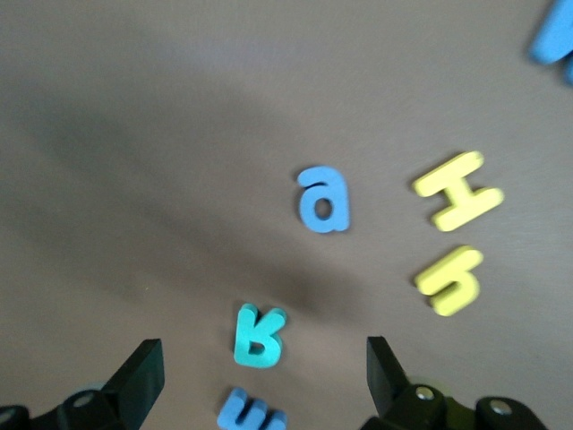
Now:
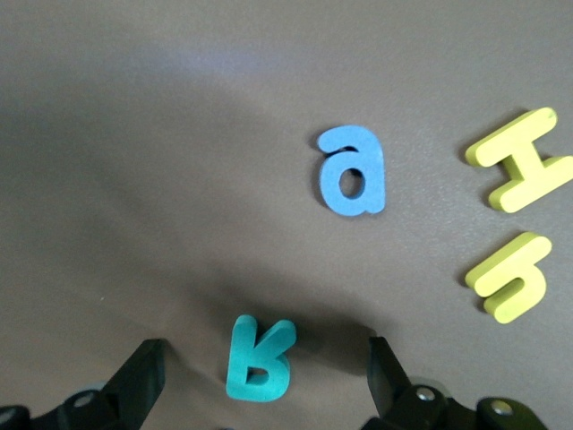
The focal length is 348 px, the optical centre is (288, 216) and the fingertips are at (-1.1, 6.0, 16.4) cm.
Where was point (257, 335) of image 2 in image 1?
[256, 318]
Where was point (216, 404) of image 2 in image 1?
[226, 368]
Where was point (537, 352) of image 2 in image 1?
[474, 339]
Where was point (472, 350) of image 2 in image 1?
[423, 336]
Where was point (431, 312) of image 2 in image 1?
[390, 305]
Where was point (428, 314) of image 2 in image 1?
[387, 307]
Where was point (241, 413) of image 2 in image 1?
[245, 375]
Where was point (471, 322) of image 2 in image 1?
[420, 314]
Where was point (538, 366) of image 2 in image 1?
[476, 351]
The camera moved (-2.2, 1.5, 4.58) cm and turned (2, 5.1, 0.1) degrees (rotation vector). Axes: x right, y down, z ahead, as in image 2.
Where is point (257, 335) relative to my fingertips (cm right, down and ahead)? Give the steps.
In image 1: (256, 318)
Lens distortion: small
Corrected for the turn = (256, 318) rotated by (-2, -5.1, -0.1) degrees = (224, 333)
Shift in x = 224 - 257 = -33 px
Pixels from centre = 224 - 288 = -64 px
Depth = (focal length * move right - pixels from centre * move ahead) / shift = (348 * (-2.2) - (-64) * 4.58) / (-33) = (-765.6 - (-293.12)) / (-33) = -472.48 / (-33) = 14.3 cm
Right of the camera = (x - centre x) * depth / focal length = (257 - 288) * 14.3 / 348 = -1.3 cm
Down from the camera = (y - centre y) * depth / focal length = (335 - 216) * 14.3 / 348 = 4.9 cm
From the fingertips = (right, down, depth) - fingertips = (-1.3, 4.9, 14.3) - (-1.1, 6.0, 16.4) = (-0.2, -1.1, -2.1) cm
If I closed now, would that point be between the fingertips? maybe
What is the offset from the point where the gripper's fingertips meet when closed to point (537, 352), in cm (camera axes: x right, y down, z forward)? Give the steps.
In image 1: (474, 339)
Lens distortion: small
Corrected for the turn = (474, 339) rotated by (-2, -5.1, -0.1) degrees = (438, 347)
Shift in x = 438 - 537 = -99 px
Pixels from centre = 438 - 288 = 150 px
Depth = (focal length * move right - pixels from centre * move ahead) / shift = (348 * (-2.2) - 150 * 4.58) / (-99) = (-765.6 - 687) / (-99) = -1452.6 / (-99) = 14.7 cm
Right of the camera: about 10.7 cm
Down from the camera: about 5.8 cm
From the fingertips = (right, down, depth) - fingertips = (10.7, 5.8, 14.7) - (-1.1, 6.0, 16.4) = (11.8, -0.2, -1.7) cm
If I closed now, would that point be between the fingertips? no
